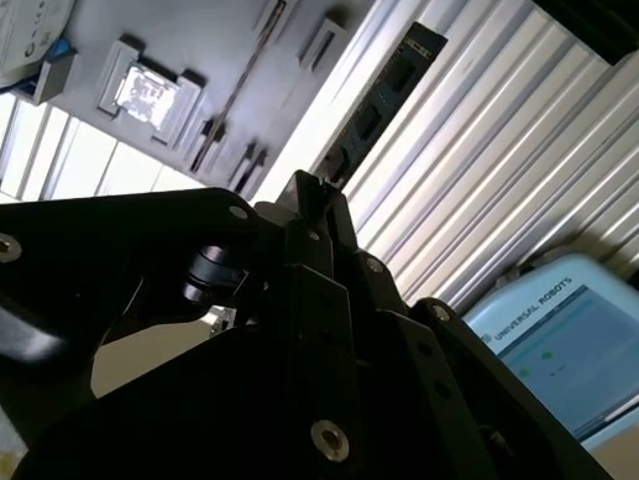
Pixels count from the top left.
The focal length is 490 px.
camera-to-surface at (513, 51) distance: 338mm
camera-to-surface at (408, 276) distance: 438mm
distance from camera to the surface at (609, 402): 482mm
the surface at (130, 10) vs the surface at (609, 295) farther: The surface at (609, 295)
